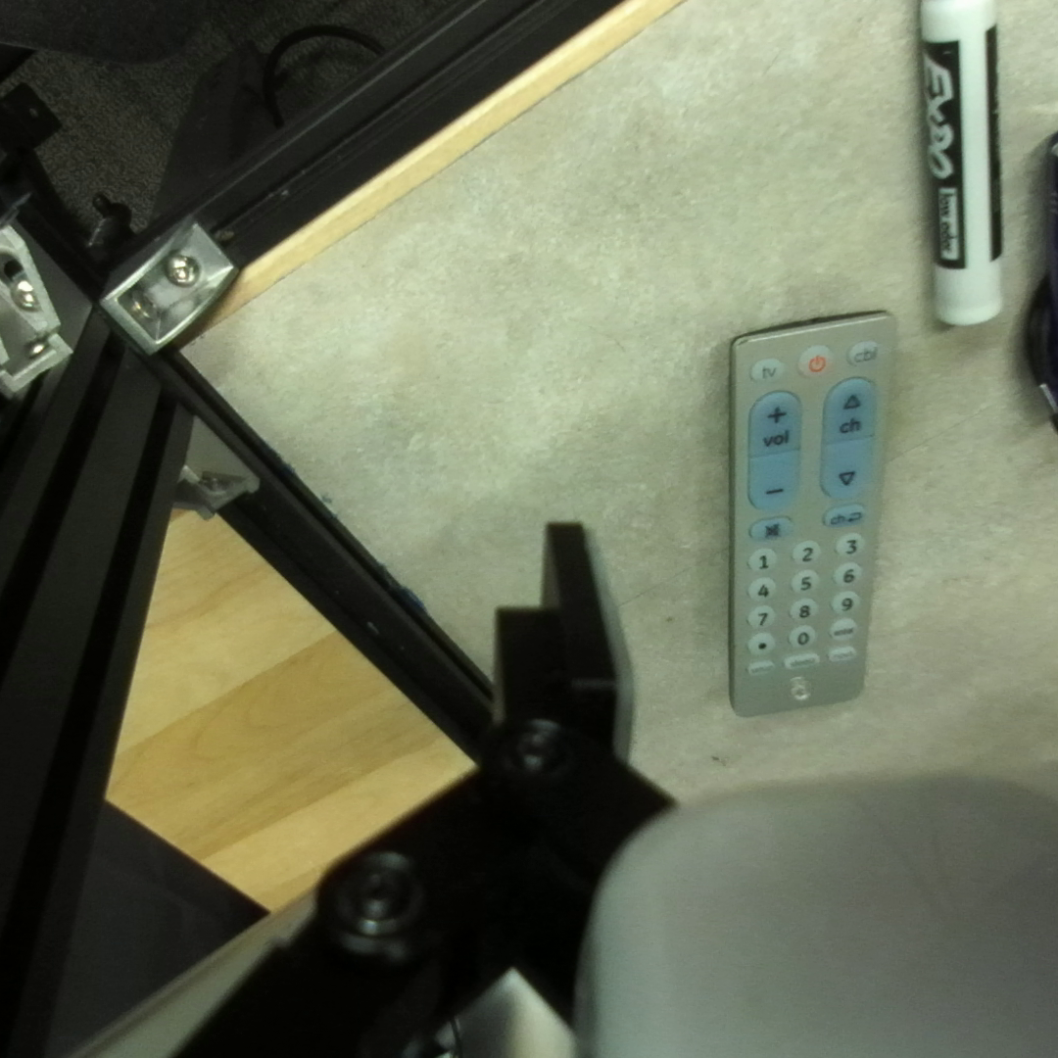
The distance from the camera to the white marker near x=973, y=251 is 29.3 cm.
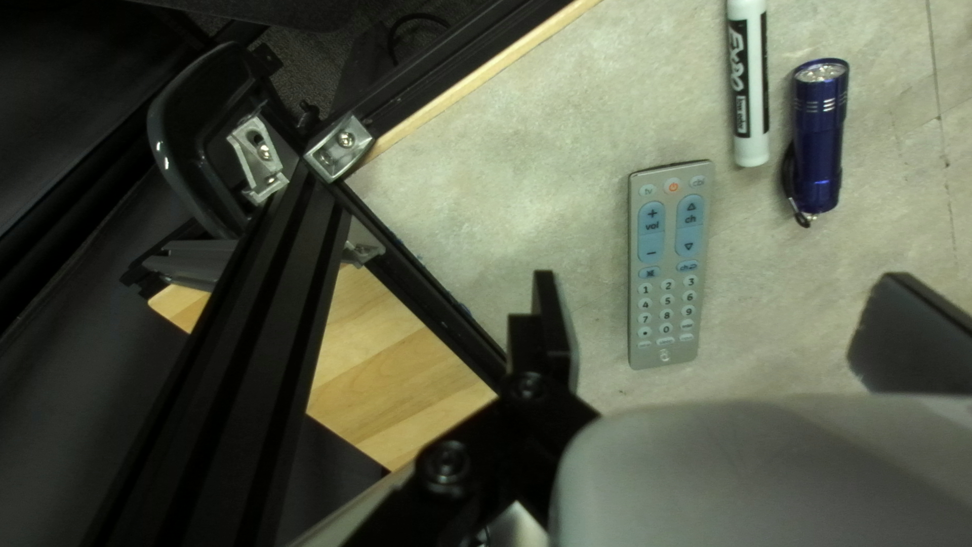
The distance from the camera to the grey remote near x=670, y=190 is 30.7 cm.
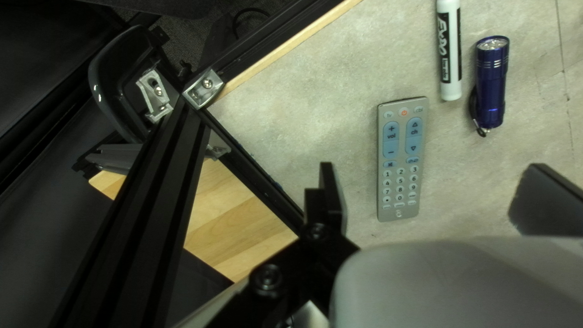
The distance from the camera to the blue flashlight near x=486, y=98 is 30.6 cm.
